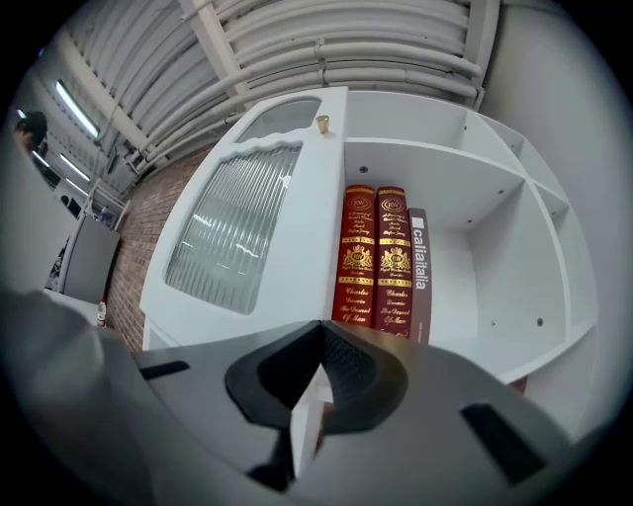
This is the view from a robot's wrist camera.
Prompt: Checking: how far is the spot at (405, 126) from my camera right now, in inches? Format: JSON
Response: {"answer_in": 14.2}

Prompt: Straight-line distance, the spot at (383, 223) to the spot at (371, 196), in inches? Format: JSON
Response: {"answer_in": 2.2}

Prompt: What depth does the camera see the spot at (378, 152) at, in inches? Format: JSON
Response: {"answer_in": 8.2}

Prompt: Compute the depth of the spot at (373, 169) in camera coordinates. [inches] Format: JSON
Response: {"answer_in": 9.4}

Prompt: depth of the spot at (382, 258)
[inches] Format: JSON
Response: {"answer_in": 7.8}

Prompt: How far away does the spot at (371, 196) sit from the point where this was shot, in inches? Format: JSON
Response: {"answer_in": 9.4}

